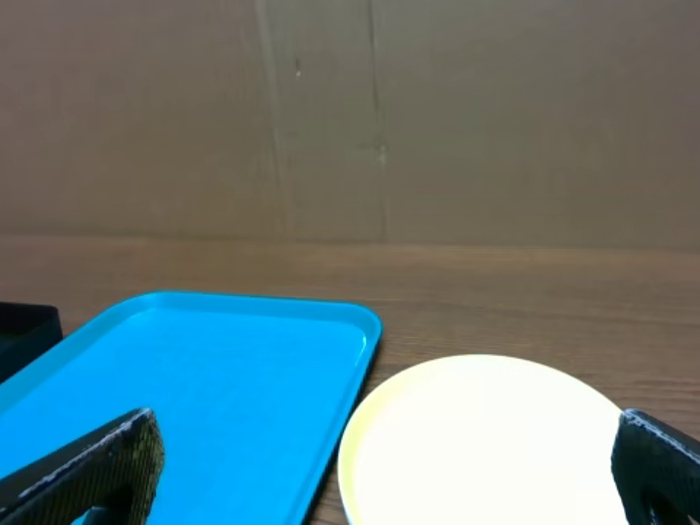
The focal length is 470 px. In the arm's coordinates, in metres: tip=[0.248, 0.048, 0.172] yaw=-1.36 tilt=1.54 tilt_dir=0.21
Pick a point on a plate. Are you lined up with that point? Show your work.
Plate: at (492, 436)
Spot straight below the gripper: below the image
Offset right in the image ~ 0.059 m
Offset up in the image ~ 0.167 m
Image right, in the arm's axes = (cos(yaw), sin(yaw)) = (cos(-1.36), sin(-1.36)) = (0.209, -0.978)
Image up, in the arm's axes = (-sin(yaw), cos(yaw)) = (0.978, 0.209)
Move = offset right * image right + offset up * image up = 0.059 * (0.209, -0.978) + 0.167 * (0.978, 0.209) = (0.176, -0.023) m
New position = tip + move = (0.248, 0.048) + (0.176, -0.023) = (0.424, 0.025) m
Length of the move = sqrt(0.176**2 + (-0.023)**2) = 0.177 m
Lined up (within 0.02 m)? 0.177 >= 0.02, so no
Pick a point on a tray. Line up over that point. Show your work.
Tray: at (201, 381)
Spot straight below the gripper: below the image
Offset right in the image ~ -0.172 m
Offset up in the image ~ 0.246 m
Image right, in the arm's axes = (cos(yaw), sin(yaw)) = (cos(-1.36), sin(-1.36)) = (0.209, -0.978)
Image up, in the arm's axes = (-sin(yaw), cos(yaw)) = (0.978, 0.209)
Move = offset right * image right + offset up * image up = -0.172 * (0.209, -0.978) + 0.246 * (0.978, 0.209) = (0.205, 0.220) m
New position = tip + move = (0.248, 0.048) + (0.205, 0.220) = (0.453, 0.268) m
Length of the move = sqrt(0.205**2 + 0.220**2) = 0.301 m
Lined up before moving (within 0.02 m)? 0.301 >= 0.02, so no
